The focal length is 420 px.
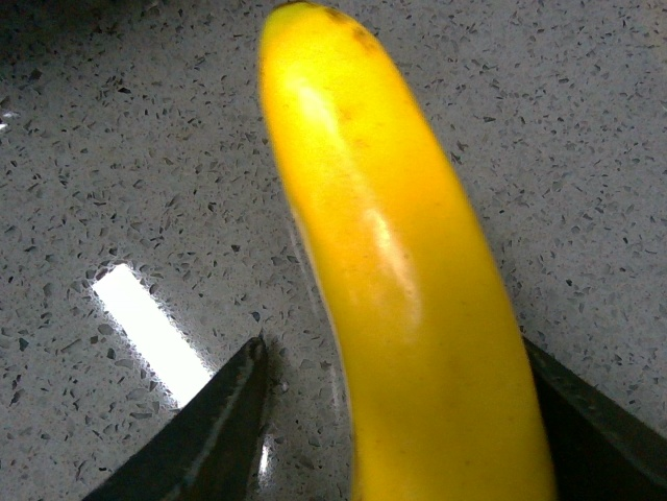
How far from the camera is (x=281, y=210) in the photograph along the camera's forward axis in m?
0.117

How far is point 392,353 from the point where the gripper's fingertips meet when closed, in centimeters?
3.1

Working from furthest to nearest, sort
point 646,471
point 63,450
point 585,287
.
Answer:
point 585,287
point 63,450
point 646,471

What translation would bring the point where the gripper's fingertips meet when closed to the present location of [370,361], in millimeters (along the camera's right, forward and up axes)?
(-2, -28, 4)

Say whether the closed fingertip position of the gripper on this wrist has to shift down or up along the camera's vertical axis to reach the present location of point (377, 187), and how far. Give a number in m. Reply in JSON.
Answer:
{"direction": "up", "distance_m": 0.035}

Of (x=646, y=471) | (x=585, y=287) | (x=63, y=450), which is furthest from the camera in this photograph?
(x=585, y=287)

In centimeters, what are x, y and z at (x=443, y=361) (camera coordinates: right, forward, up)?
(1.8, 6.8, -1.7)

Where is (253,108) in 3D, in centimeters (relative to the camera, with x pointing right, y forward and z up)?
(-2.4, 12.4, 4.4)

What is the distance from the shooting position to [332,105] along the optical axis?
7.7 centimetres

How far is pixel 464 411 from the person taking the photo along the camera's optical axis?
0.220ft

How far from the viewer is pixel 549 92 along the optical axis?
134 mm

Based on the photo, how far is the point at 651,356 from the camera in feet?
0.374

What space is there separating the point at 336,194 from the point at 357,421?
42 millimetres

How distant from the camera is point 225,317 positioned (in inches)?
4.33

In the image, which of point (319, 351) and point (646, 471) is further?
point (319, 351)

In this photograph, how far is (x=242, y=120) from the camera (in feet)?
0.403

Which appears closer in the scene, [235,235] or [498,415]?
[498,415]

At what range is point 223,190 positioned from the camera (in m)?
0.117

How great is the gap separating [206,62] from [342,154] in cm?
7.8

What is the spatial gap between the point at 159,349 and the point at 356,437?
0.057 meters

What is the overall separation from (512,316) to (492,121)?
0.076 metres

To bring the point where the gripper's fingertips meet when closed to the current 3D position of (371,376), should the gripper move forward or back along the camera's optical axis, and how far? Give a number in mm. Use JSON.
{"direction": "back", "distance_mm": 29}

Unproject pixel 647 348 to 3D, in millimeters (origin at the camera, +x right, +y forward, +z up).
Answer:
(87, 115, -26)

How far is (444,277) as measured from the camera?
0.071m

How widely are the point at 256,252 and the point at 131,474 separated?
64 mm

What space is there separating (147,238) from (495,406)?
0.307 ft

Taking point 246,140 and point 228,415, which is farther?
point 246,140
